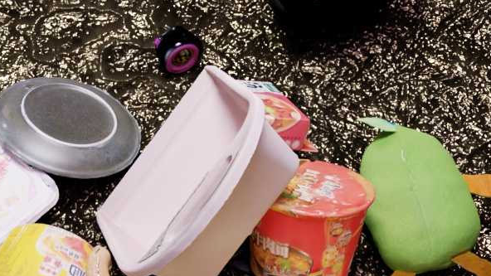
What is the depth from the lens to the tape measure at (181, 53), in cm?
98.6
